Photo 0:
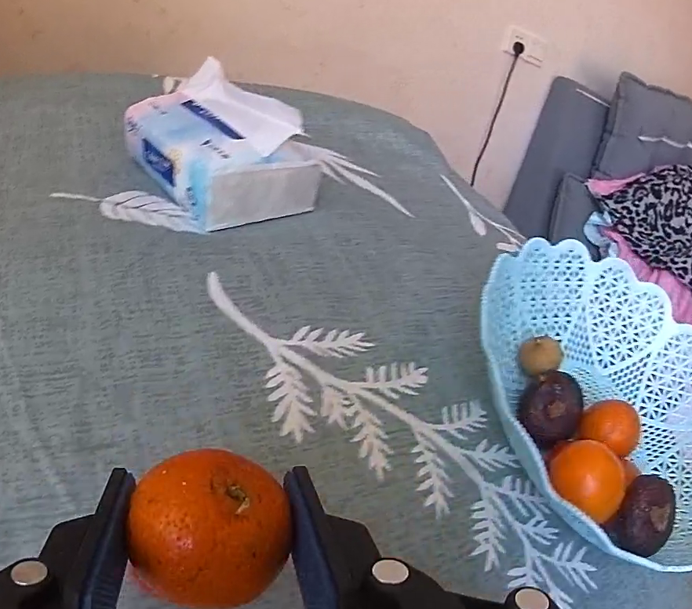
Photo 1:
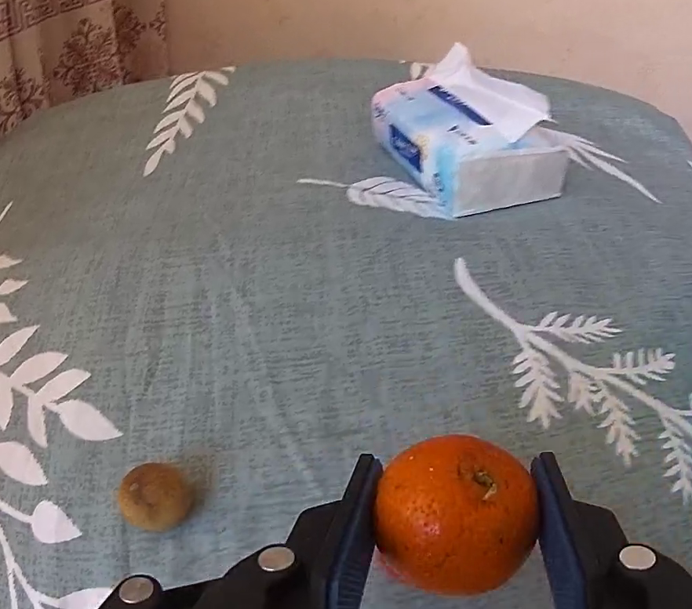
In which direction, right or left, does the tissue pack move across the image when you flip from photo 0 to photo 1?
right

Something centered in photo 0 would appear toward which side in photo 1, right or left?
right

